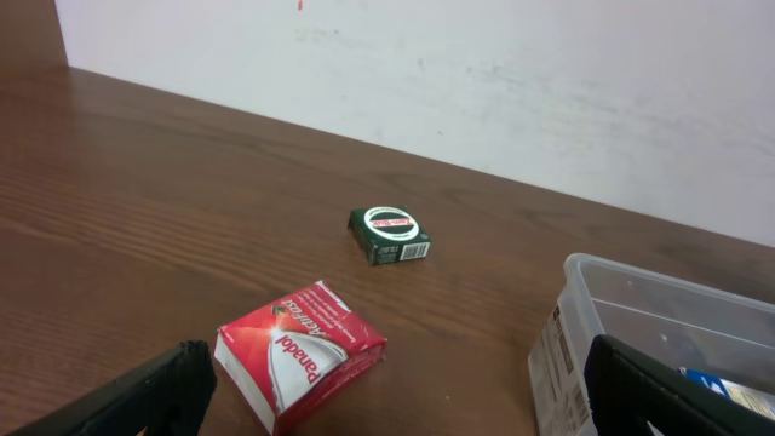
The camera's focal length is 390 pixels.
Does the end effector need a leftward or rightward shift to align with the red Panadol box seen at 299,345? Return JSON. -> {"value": "left"}
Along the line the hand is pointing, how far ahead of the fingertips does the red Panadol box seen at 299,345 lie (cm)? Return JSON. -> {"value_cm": 11.1}
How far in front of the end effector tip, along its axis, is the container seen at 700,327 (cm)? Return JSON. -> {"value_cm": 15.9}
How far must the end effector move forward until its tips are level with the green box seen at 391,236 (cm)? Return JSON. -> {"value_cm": 25.9}
